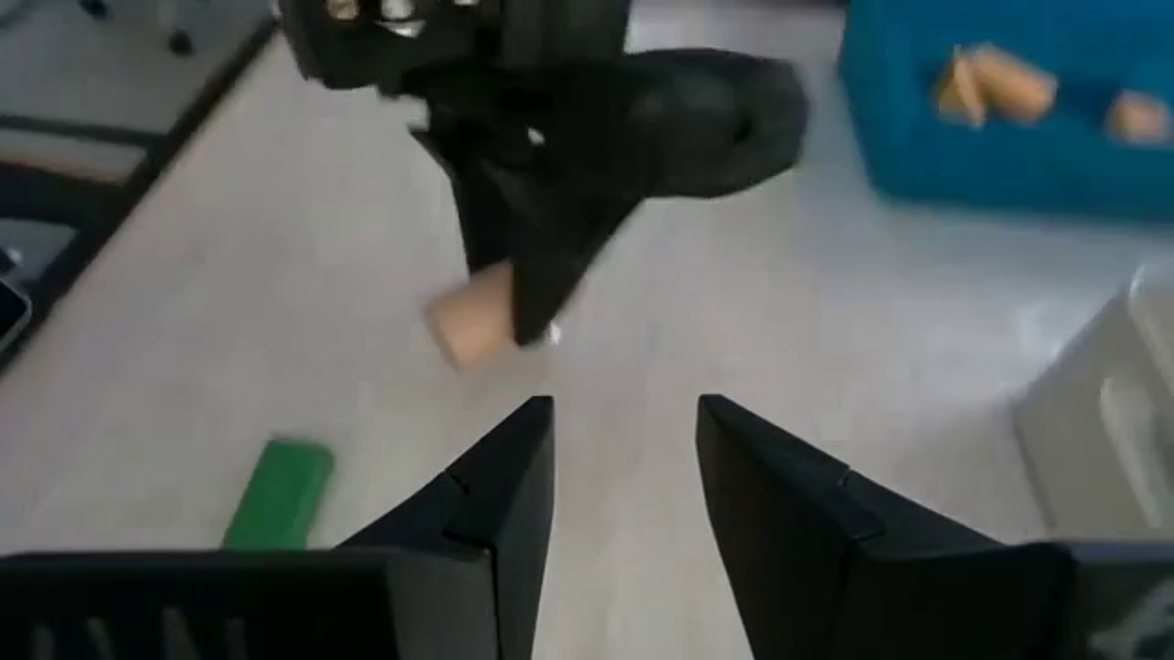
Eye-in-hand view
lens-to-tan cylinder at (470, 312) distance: 22 cm
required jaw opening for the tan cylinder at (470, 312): 3 cm
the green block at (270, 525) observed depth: 21 cm
